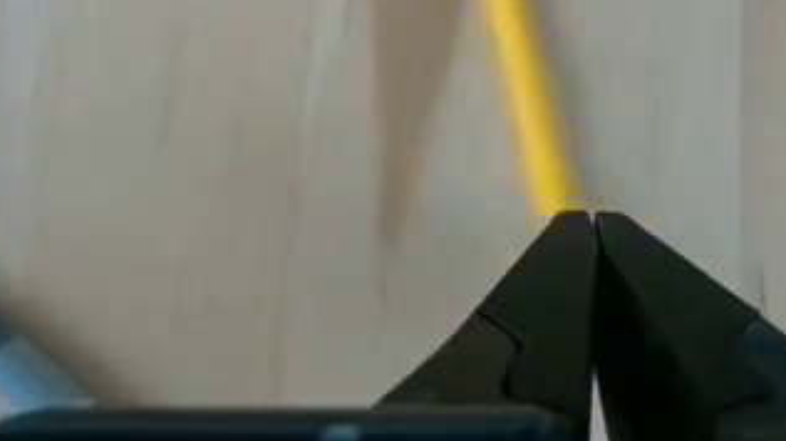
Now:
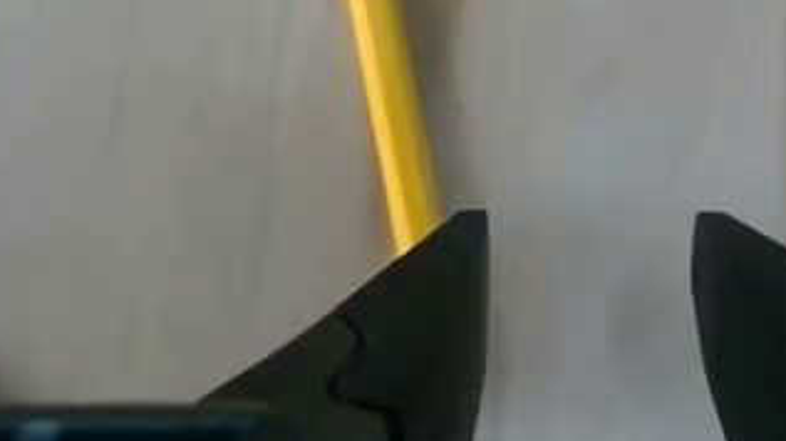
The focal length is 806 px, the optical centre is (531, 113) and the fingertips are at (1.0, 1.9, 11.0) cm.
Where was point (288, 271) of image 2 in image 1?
[313, 259]
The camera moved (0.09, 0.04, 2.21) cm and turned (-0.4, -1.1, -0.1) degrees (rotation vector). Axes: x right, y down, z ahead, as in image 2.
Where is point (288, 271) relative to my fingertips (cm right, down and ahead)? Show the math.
Match in image 1: (313, 259)
Lens distortion: small
Corrected for the turn = (313, 259) rotated by (0.4, 1.1, 0.1) degrees = (330, 252)
Shift in x = 330 - 288 = 42 px
Pixels from centre = 330 - 531 = -201 px
Depth = (focal length * move right - pixels from centre * move ahead) / shift = (806 * 0.09 - (-201) * 2.21) / 42 = (72.54 - (-444.21)) / 42 = 516.75 / 42 = 12.3 cm
Right of the camera = (x - centre x) * depth / focal length = (288 - 531) * 12.3 / 806 = -3.7 cm
Down from the camera = (y - centre y) * depth / focal length = (271 - 113) * 12.3 / 806 = 2.4 cm
From the fingertips = (right, down, depth) - fingertips = (-3.7, 2.4, 12.3) - (1.0, 1.9, 11.0) = (-4.7, 0.5, 1.3) cm
Would closing now pinch that exact spot? maybe
